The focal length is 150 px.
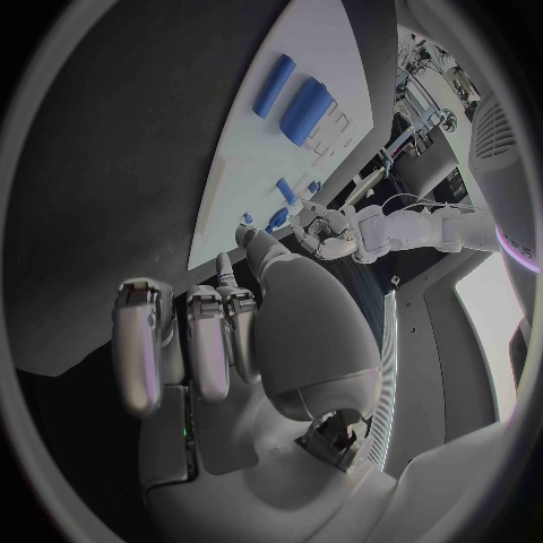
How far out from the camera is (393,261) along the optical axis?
2188 mm

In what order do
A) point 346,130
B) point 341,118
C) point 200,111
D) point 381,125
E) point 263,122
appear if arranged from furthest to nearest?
1. point 381,125
2. point 346,130
3. point 341,118
4. point 263,122
5. point 200,111

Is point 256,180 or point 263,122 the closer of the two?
point 263,122

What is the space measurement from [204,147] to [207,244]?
16.3cm

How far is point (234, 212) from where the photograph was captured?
0.218 m

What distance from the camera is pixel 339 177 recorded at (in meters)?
0.484

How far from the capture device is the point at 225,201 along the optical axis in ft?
0.606

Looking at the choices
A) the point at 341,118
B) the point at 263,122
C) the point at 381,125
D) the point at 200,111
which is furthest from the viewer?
the point at 381,125

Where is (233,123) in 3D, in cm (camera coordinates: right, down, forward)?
(-3.2, -11.0, 11.5)

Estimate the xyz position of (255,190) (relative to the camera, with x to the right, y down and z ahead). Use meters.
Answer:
(-0.019, -0.095, 0.212)

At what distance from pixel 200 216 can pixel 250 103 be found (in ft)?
0.424

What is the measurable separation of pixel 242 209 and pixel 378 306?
2861 millimetres

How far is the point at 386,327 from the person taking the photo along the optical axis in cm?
204.3

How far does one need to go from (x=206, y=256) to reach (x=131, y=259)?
0.505 ft

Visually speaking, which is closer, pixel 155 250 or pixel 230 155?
pixel 230 155

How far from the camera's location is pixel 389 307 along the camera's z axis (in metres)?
2.189

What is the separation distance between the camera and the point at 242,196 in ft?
0.659

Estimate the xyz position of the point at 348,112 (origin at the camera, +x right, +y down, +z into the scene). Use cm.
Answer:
(13.4, -20.9, 17.8)

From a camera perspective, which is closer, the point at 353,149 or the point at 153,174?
the point at 153,174

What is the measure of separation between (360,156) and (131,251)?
0.657 meters

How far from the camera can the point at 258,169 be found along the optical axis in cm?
18.1

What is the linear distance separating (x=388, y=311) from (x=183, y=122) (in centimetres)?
309.8

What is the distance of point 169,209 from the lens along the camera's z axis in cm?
15.3
